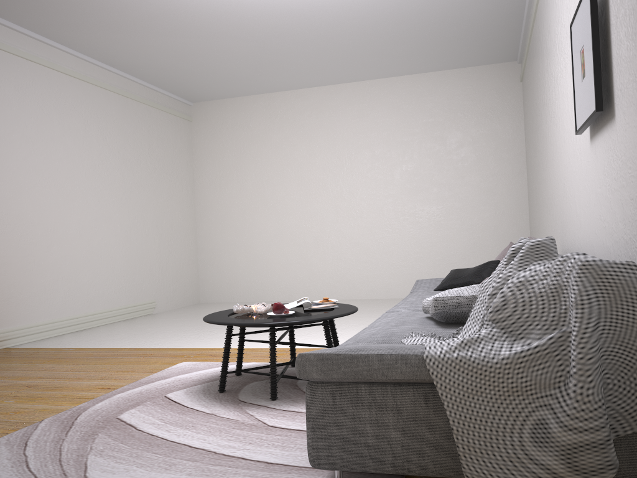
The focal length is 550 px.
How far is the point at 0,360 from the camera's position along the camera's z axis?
467 centimetres

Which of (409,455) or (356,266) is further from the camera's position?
(356,266)

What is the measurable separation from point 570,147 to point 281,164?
5490 millimetres

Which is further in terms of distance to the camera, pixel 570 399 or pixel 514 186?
pixel 514 186

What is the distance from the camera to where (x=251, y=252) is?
28.3 feet

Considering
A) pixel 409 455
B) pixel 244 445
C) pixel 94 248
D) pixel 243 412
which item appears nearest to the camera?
pixel 409 455

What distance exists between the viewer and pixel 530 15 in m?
5.82

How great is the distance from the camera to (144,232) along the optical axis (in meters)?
7.51

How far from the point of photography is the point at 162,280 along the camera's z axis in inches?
309

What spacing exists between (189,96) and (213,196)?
1.58 metres

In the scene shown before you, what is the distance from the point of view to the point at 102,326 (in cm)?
659

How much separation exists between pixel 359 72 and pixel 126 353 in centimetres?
495

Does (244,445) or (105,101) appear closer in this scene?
(244,445)

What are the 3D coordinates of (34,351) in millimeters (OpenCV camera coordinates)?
(-2764, 1015, 4979)

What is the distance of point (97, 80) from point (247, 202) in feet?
9.14

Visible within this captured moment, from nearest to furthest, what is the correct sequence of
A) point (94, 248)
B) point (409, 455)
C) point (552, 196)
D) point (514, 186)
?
point (409, 455)
point (552, 196)
point (94, 248)
point (514, 186)

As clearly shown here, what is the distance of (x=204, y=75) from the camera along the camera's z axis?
749 centimetres

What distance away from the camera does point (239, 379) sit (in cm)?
349

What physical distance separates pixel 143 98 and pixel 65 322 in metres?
3.31

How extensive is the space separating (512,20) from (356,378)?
554 centimetres

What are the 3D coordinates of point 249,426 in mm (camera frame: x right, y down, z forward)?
(-425, 873, 2582)

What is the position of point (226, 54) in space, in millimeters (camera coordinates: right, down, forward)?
(-1395, -2255, 6714)

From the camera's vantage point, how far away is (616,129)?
229 cm
